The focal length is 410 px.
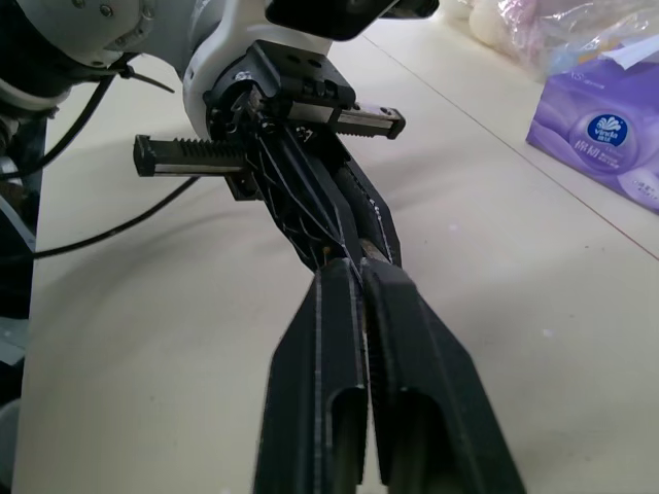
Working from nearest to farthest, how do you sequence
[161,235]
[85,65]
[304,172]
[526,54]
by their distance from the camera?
[304,172] → [85,65] → [161,235] → [526,54]

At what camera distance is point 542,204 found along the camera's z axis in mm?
292

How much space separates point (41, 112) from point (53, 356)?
0.440ft

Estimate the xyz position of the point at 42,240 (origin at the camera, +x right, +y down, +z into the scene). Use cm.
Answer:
(-19.8, -0.4, 28.2)

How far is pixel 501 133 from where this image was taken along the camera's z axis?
0.358m

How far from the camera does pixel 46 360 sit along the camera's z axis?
226mm

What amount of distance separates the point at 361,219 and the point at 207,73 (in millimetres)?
84

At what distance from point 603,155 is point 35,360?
39.7 centimetres

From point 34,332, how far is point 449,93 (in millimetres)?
407

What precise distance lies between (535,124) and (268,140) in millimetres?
281

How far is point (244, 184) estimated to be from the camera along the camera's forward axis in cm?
15.5

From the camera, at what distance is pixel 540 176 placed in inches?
12.37

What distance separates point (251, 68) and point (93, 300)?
0.186m

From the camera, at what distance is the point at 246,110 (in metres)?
0.144

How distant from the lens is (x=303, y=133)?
0.145 metres

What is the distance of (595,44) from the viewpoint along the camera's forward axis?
0.363 meters

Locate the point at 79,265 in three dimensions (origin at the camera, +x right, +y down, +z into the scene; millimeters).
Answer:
(-162, 12, 267)

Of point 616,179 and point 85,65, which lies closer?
point 85,65

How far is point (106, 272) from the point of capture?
261mm

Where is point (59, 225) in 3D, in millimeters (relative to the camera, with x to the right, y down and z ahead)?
(-191, -15, 290)

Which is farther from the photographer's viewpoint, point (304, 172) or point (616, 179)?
point (616, 179)

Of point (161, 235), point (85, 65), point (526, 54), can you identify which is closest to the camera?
point (85, 65)

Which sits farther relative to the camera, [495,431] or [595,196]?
[595,196]
